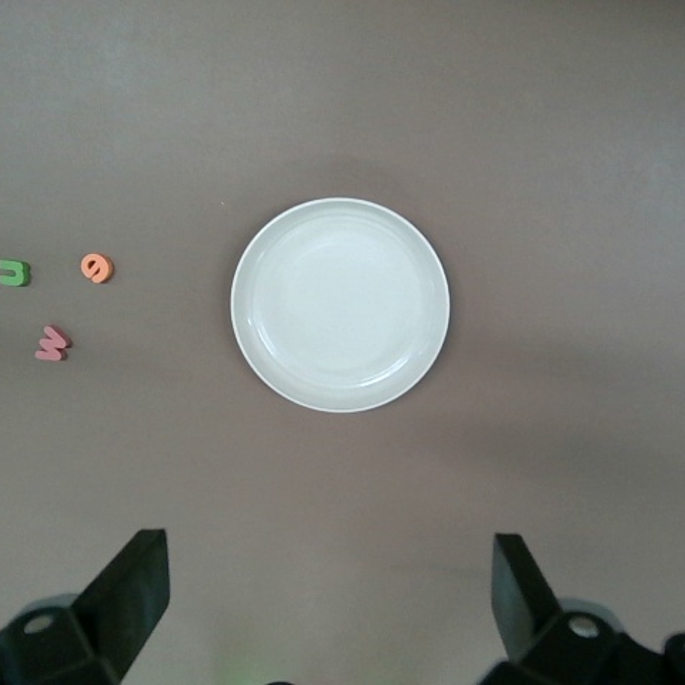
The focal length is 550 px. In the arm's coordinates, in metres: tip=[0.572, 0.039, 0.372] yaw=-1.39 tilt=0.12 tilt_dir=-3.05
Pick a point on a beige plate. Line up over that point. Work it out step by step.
Beige plate: pixel (340, 304)
Where the gripper would land: (359, 317)
Error right in the picture ≈ -0.018 m
Error up in the picture ≈ 0.012 m
Picture right, in the arm's axes = (cos(yaw), sin(yaw)) = (cos(-1.39), sin(-1.39)) = (0.180, -0.984)
Picture up, in the arm's axes = (-sin(yaw), cos(yaw)) = (0.984, 0.180)
Move = error right * picture right + error up * picture up = -0.018 * (0.180, -0.984) + 0.012 * (0.984, 0.180) = (0.009, 0.020) m
Goal = tip + move = (0.572, 0.039) + (0.009, 0.020) = (0.581, 0.059) m
Length of the move = sqrt(0.009^2 + 0.020^2) = 0.022 m
Lined up to begin with (within 0.02 m)? 0.022 >= 0.02, so no
